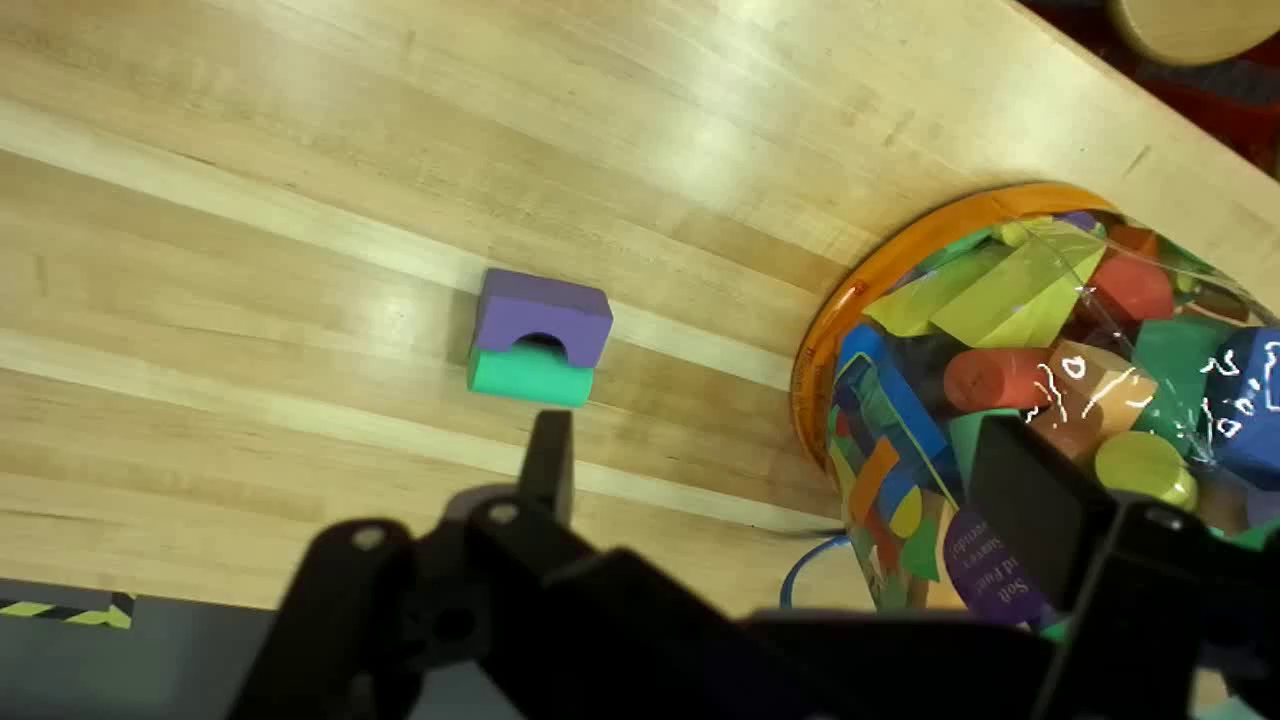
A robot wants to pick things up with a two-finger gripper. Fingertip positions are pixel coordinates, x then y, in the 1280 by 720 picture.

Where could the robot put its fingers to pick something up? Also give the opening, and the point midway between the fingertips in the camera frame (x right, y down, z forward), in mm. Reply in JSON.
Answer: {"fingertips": [[472, 275], [615, 298]], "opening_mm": 89, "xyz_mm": [-58, -45, 448]}

